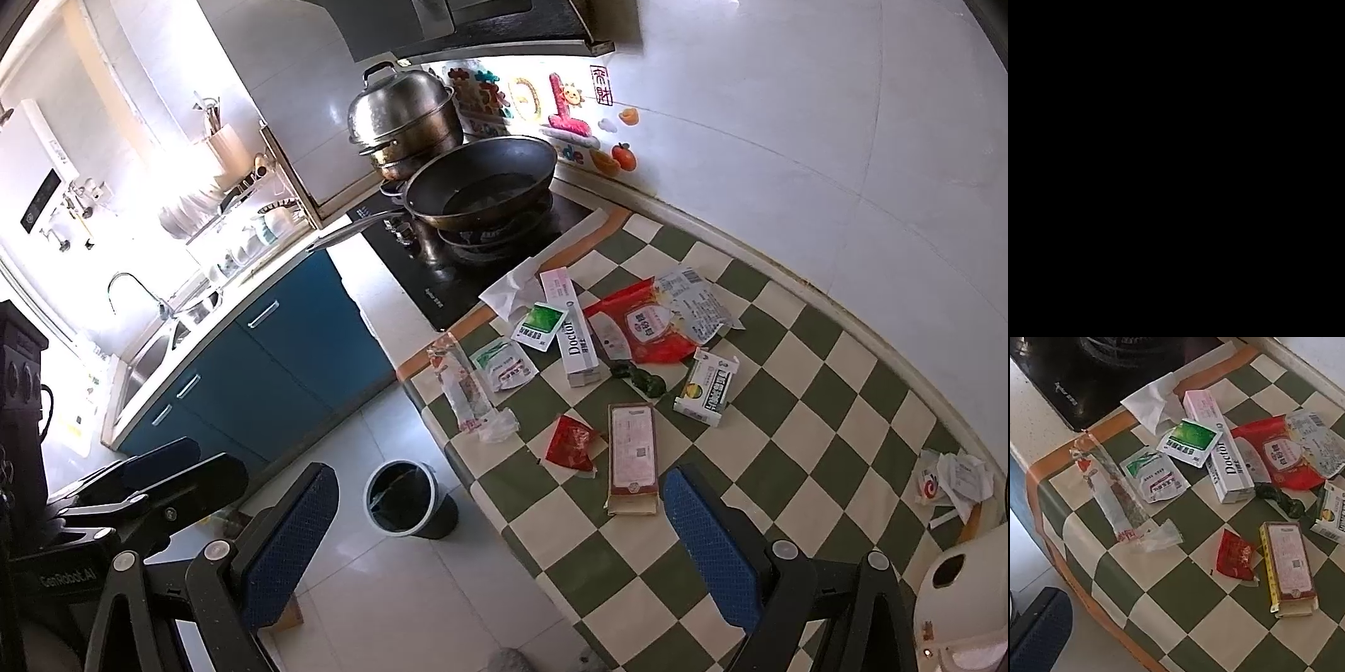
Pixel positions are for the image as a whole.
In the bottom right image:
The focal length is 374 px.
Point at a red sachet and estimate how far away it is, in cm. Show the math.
Location: (1235, 556)
Endpoints: (1234, 579), (1242, 538)
Size in pixels = √((1242 - 1234)² + (579 - 538)²) = 42 px
Physical size ≈ 5.9 cm
Depth = focal length × physical size / size in pixels = 374 × 5.9 / 42 = 52.5 cm
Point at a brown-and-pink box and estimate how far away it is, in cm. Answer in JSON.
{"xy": [1287, 569], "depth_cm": 51.4}
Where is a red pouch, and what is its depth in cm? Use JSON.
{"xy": [1278, 453], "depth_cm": 63.1}
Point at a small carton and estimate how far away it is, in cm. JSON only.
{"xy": [1336, 514], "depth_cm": 58.8}
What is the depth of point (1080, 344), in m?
0.66
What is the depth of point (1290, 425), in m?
0.67
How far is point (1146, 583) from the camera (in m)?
0.47
